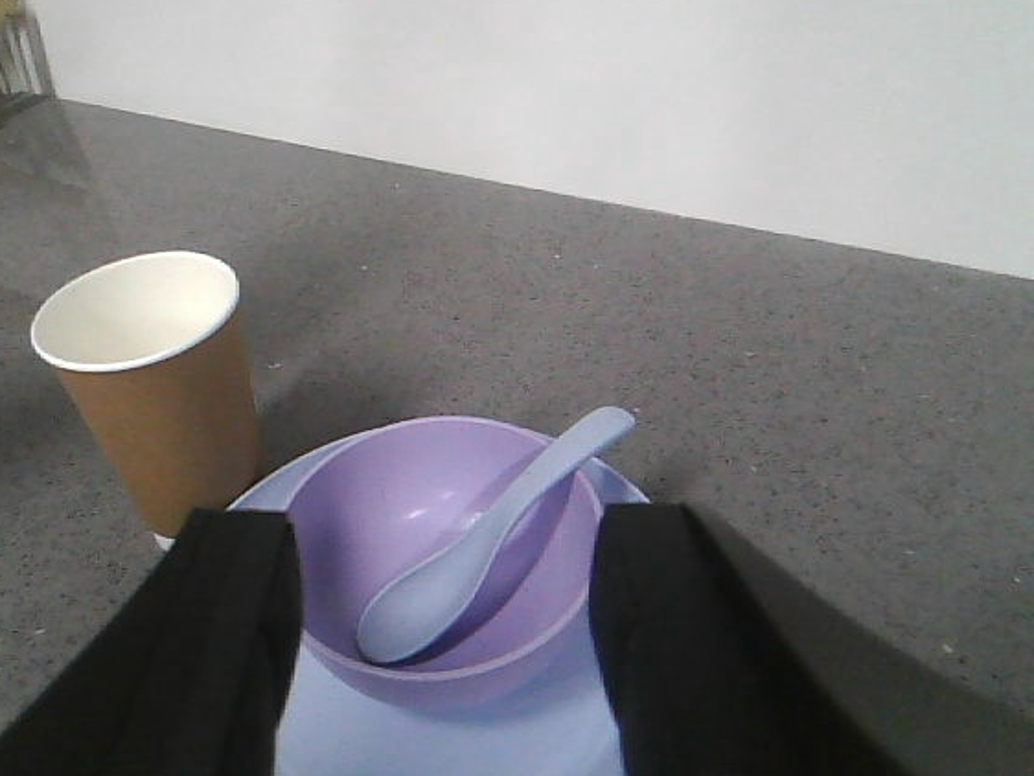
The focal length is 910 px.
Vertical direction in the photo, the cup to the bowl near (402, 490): down.
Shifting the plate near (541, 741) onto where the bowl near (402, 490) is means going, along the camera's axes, 2.2 inches to the left, 3.2 inches up and 3.0 inches forward.
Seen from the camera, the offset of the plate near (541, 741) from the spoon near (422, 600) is 1.8 inches to the right, 1.7 inches down and 1.5 inches back.
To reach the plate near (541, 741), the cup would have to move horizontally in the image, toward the right.
